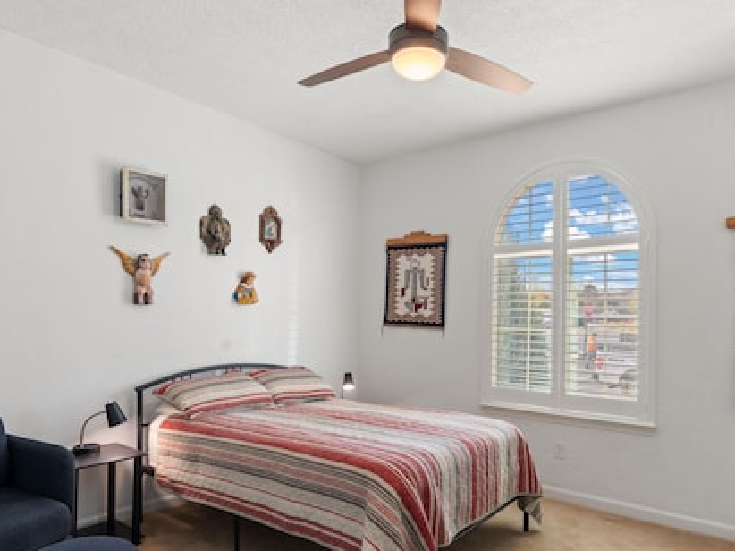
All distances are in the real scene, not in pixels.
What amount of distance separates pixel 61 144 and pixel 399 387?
326 centimetres

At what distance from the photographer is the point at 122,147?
3833 millimetres

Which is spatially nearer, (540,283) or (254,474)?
(254,474)

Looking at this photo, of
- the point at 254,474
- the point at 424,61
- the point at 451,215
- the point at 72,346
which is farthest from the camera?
the point at 451,215

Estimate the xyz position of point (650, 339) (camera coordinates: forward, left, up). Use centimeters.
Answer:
(363, -196, -44)

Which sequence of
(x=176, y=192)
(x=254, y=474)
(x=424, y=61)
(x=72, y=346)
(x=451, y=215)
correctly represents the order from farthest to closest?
(x=451, y=215)
(x=176, y=192)
(x=72, y=346)
(x=254, y=474)
(x=424, y=61)

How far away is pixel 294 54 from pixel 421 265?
2.21 meters

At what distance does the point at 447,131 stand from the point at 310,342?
2.22 metres

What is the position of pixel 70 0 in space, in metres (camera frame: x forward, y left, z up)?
(2.98, 1.50, 1.39)

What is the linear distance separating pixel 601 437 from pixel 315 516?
2287 millimetres

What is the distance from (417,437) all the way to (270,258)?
237 cm

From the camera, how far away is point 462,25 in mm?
2987

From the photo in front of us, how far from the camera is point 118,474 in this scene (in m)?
3.67

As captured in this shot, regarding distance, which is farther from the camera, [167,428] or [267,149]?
[267,149]

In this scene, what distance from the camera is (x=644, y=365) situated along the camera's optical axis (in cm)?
363

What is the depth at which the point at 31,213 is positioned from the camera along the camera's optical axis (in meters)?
3.37

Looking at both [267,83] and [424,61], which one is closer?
[424,61]

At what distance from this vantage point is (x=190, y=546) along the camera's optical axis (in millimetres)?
3255

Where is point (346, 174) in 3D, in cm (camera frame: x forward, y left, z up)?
(551, 19, 99)

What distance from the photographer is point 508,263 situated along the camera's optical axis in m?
4.43

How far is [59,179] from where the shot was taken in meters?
3.51

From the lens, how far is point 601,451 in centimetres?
378

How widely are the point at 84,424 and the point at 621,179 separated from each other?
396cm
